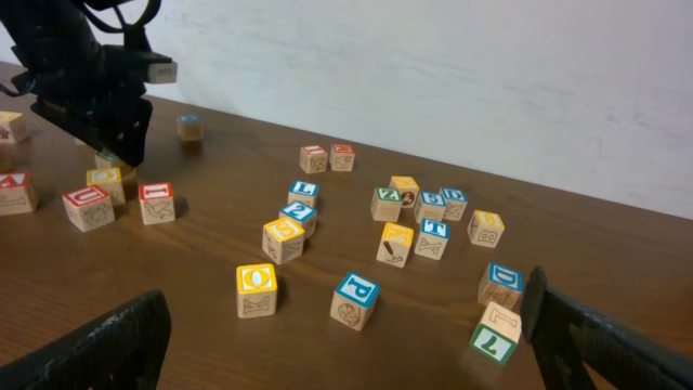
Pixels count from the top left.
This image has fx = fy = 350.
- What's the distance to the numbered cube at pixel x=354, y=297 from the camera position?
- 278 millimeters or so.
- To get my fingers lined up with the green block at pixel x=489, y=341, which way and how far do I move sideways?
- About 118 millimeters to the right, I think.
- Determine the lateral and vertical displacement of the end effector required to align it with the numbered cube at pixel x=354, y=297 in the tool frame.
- You'd move 8 millimeters to the right and 119 millimeters down.
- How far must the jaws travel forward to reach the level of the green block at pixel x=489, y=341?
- Looks like 137 millimeters.
